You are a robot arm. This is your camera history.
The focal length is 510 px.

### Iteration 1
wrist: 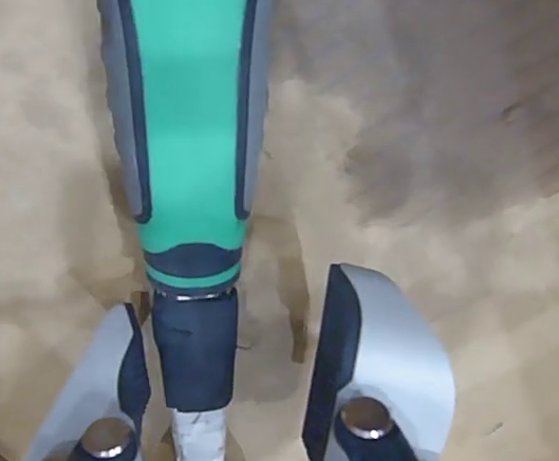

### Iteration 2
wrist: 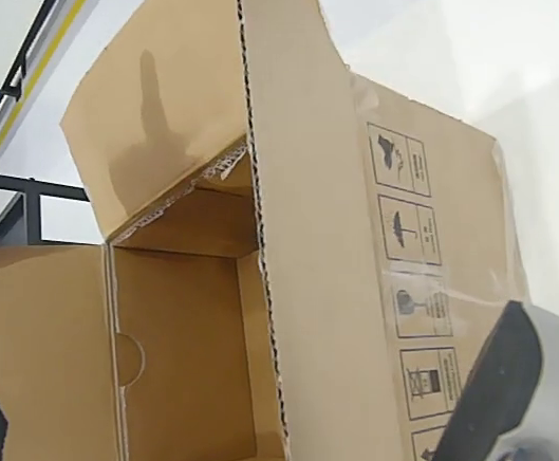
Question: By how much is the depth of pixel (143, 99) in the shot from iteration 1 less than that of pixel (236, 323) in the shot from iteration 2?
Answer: 45 cm

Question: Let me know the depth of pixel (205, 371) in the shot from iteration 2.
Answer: roughly 50 cm

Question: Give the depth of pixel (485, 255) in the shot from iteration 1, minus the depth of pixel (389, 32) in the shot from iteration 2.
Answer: -32 cm

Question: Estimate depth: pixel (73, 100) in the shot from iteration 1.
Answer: roughly 11 cm

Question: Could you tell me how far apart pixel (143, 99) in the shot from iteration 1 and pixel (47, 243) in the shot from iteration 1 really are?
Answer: roughly 6 cm

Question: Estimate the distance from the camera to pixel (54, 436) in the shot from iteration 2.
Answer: roughly 42 cm

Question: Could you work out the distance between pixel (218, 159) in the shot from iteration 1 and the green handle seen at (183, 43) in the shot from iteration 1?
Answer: roughly 2 cm

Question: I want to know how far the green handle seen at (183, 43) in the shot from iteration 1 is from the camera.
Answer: roughly 8 cm

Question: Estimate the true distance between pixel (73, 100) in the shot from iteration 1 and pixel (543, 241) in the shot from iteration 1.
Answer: roughly 12 cm

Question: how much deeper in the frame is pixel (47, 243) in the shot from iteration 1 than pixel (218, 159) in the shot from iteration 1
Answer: roughly 3 cm

